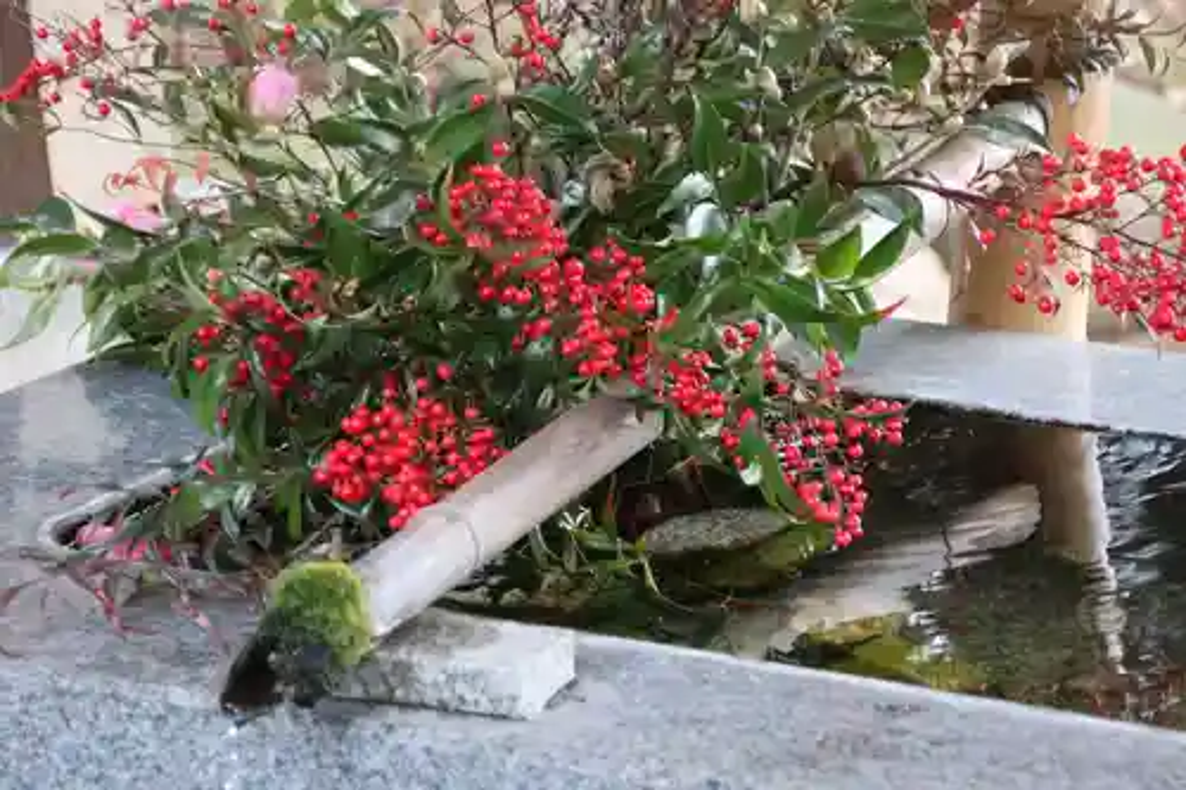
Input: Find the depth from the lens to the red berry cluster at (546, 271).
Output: 1.33 m.
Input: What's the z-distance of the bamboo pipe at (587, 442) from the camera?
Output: 1.44 m.
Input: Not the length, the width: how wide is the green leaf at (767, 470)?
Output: 0.02 m.
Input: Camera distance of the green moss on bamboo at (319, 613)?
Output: 1.19 m.
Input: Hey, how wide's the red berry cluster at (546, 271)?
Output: 0.08 m.
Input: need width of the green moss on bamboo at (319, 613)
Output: 0.06 m.
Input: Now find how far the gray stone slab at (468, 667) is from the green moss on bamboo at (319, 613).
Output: 0.09 m.
